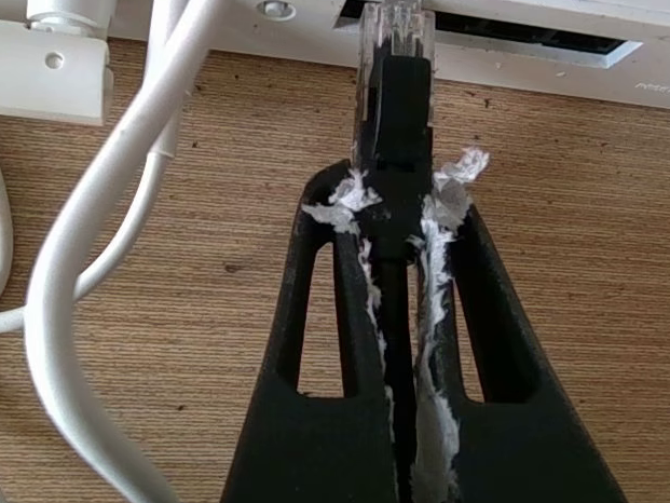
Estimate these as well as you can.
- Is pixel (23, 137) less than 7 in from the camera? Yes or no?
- yes
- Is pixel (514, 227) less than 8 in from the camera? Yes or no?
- yes
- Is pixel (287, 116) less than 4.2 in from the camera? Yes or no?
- no
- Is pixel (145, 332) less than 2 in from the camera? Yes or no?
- no
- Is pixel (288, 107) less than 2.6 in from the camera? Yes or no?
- no
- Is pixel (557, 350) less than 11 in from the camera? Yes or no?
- yes
